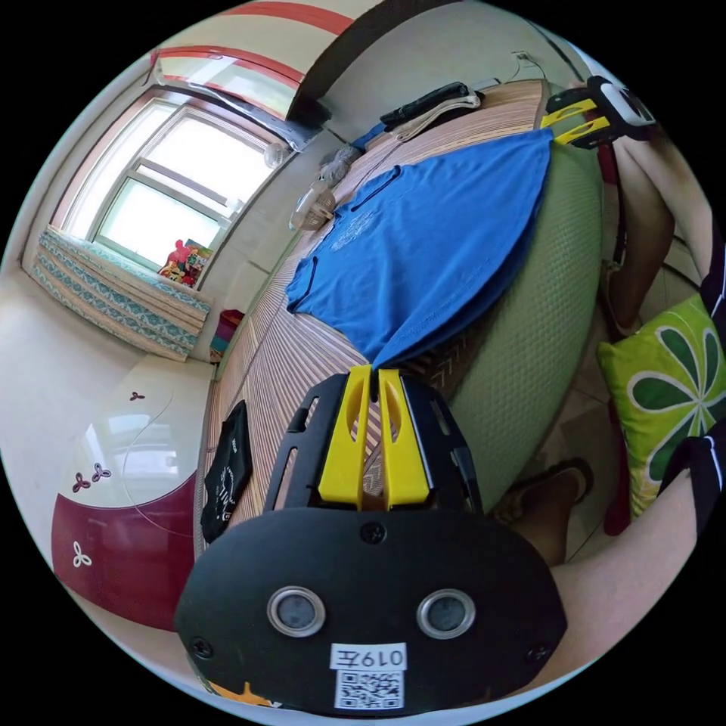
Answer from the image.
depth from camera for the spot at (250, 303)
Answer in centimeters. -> 244.1 cm.
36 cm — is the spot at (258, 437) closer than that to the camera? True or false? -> False.
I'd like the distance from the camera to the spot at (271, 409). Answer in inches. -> 26.4 in.
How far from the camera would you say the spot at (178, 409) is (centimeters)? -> 141.5 cm.
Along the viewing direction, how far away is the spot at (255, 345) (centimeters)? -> 125.1 cm.
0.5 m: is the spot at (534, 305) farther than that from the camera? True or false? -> False.
